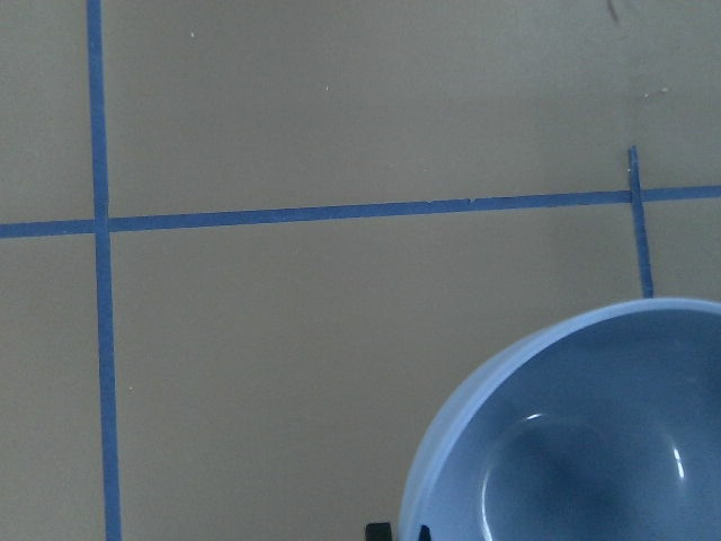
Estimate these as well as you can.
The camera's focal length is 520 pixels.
distance camera to point (301, 516) (cm) ... 37.0
viewer distance to point (105, 433) (cm) ... 36.1
point (312, 23) observed depth (cm) ... 40.0
point (153, 331)–point (312, 23) distance (cm) ... 25.9
point (153, 331) depth value (cm) ... 37.0
